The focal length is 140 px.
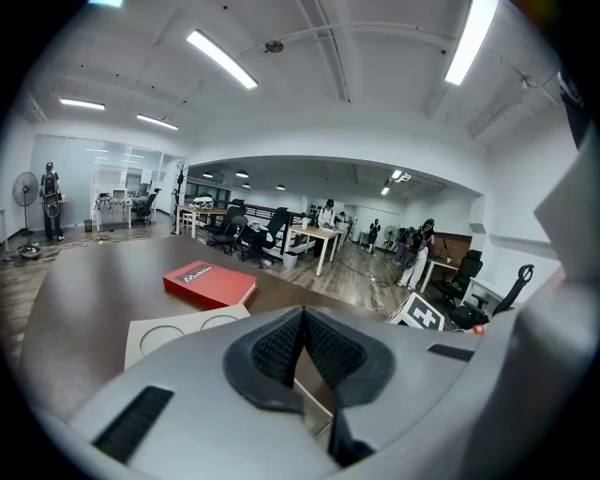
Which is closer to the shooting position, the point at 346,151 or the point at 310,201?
the point at 346,151

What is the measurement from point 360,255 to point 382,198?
229.3cm

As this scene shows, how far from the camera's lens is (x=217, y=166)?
4582 millimetres

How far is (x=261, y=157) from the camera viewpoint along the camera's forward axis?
278.5 centimetres

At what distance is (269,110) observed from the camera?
2.423 m

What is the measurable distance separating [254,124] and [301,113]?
1154mm

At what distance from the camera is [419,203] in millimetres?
4188

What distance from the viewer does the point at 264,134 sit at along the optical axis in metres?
2.560

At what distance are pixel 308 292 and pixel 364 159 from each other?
7.613 ft

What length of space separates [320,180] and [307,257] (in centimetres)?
288.8

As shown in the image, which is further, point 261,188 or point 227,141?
point 261,188

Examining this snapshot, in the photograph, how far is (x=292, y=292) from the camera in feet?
1.560

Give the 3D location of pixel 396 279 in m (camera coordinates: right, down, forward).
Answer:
(2.235, 0.948, 2.858)

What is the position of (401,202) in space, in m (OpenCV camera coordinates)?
(3.711, -1.330, 4.434)

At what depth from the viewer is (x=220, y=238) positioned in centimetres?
209.5

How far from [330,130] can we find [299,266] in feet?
8.343

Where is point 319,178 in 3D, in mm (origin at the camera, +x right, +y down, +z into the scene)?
(663, -2114, 4660)

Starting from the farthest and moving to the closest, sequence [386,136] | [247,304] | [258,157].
1. [258,157]
2. [386,136]
3. [247,304]

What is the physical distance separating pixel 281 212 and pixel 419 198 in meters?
5.084

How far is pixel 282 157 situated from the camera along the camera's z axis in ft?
8.535

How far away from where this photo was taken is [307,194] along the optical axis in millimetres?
4754

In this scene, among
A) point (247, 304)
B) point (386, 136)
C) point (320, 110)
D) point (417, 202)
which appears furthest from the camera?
point (417, 202)

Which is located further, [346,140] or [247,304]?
[346,140]
